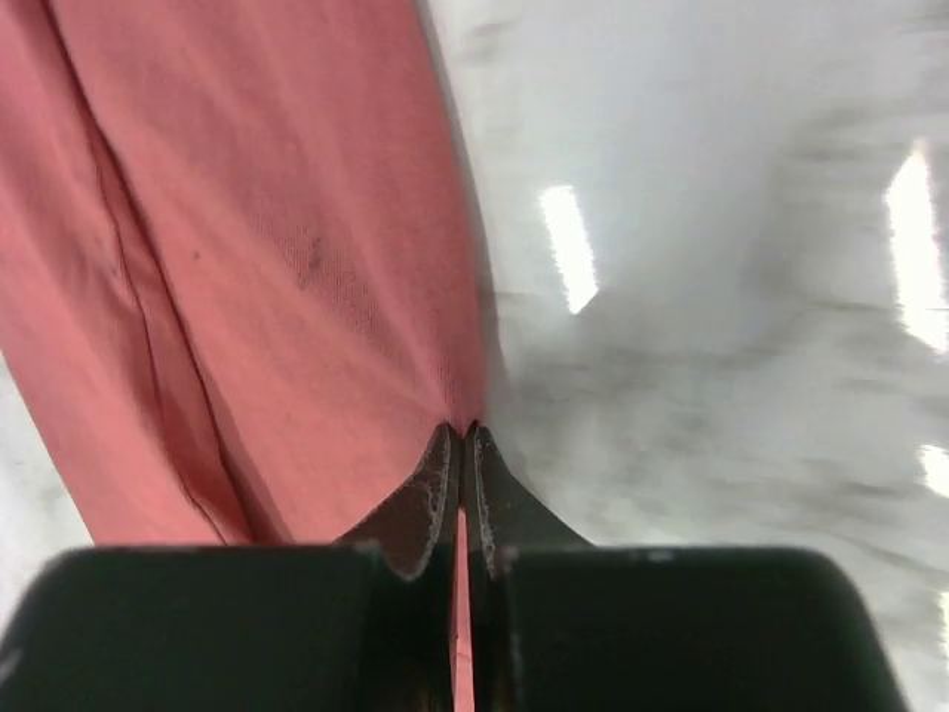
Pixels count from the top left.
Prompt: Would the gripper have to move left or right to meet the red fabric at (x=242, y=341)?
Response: left

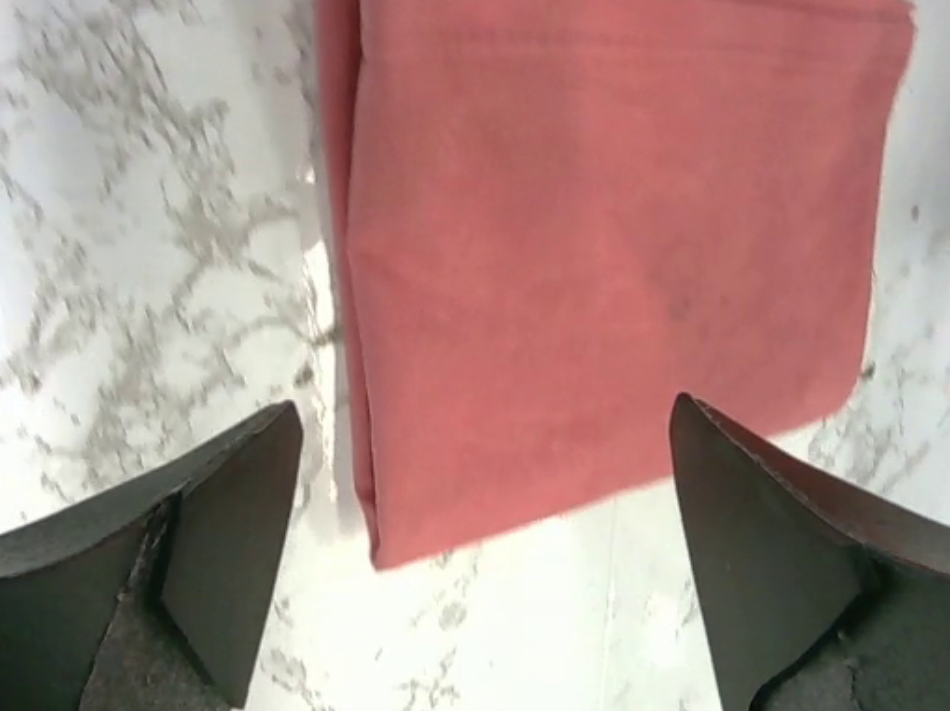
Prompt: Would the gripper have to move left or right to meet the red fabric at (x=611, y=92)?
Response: right

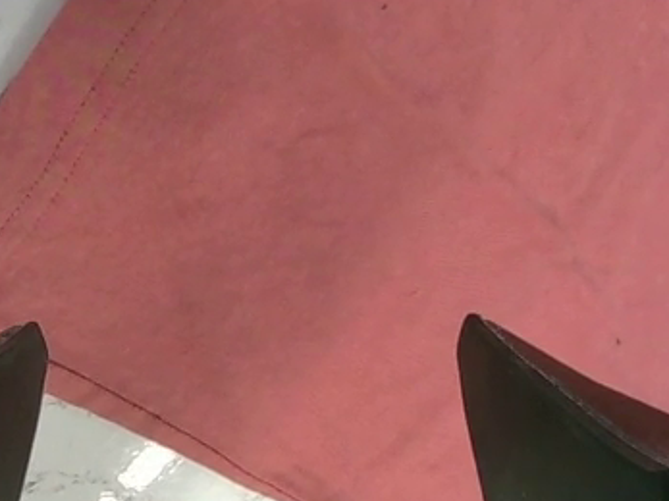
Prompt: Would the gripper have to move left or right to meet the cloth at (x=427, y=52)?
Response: right

